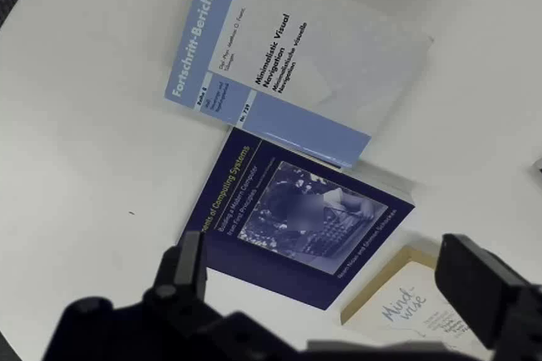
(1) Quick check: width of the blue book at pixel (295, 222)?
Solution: 8.9 inches.
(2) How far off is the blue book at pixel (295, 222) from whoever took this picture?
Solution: 20.5 inches.
